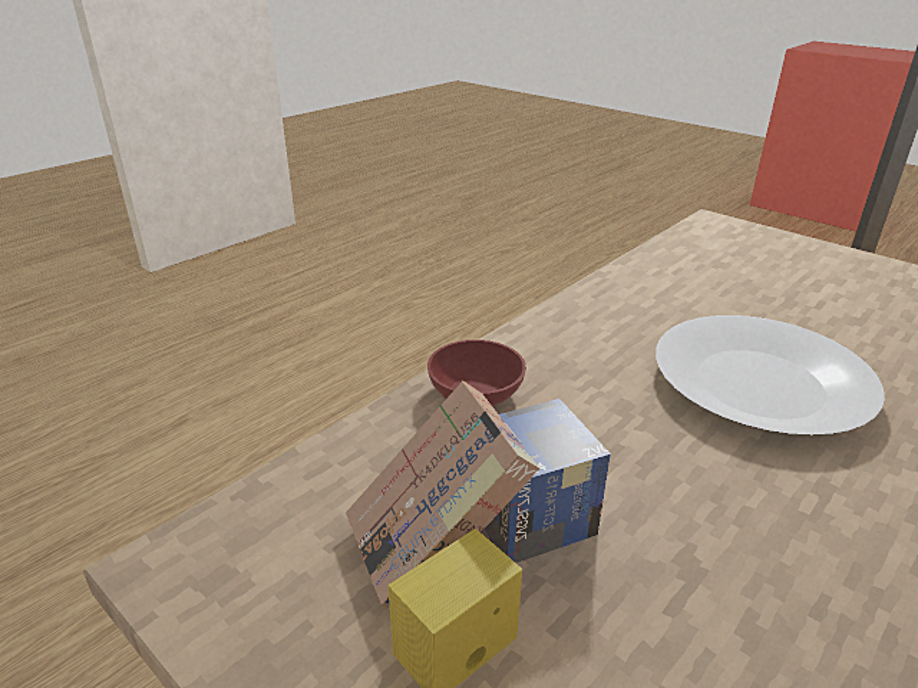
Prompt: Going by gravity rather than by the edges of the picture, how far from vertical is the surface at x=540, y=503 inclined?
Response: 0°.

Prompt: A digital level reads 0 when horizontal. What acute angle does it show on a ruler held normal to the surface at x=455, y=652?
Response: 0°.

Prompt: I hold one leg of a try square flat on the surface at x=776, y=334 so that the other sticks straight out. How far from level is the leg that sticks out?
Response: 65°.

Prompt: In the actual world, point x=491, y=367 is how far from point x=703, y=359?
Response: 23.5 cm.

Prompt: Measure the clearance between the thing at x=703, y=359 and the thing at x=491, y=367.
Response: 13.9 cm.

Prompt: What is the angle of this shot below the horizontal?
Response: 32°.

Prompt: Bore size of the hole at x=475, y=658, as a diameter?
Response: 1.8 cm.

